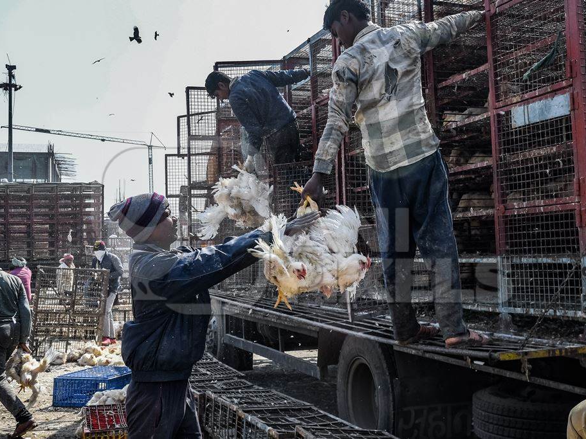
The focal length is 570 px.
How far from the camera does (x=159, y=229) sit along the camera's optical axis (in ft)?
11.7

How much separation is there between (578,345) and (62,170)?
3988cm

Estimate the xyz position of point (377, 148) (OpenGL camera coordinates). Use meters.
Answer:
(0.61, 0.52, -4.12)

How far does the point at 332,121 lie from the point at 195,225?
26.6ft

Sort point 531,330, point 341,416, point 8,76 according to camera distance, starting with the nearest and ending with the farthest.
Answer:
1. point 531,330
2. point 341,416
3. point 8,76

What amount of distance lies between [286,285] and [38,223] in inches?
779

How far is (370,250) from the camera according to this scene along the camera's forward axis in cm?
585

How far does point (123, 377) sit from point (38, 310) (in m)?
5.05

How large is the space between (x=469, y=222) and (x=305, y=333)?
2195mm

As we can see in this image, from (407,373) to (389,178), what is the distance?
1852 mm

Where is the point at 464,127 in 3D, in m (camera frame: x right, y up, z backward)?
(1.68, 0.90, -5.52)

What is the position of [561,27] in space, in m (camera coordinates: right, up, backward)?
(2.20, 1.57, -4.61)

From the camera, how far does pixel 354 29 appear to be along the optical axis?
429 centimetres

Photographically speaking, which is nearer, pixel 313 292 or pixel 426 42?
pixel 426 42

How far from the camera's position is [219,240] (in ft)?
32.4

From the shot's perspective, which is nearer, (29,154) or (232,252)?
(232,252)

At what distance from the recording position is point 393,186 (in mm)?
4050

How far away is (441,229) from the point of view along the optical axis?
3.90m

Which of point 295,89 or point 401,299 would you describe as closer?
point 401,299

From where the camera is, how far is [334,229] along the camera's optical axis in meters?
3.77

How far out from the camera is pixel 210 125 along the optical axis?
12.1 meters

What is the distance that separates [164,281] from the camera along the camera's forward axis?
3.26 metres

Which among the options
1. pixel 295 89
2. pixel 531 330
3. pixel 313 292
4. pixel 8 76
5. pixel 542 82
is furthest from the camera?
pixel 8 76
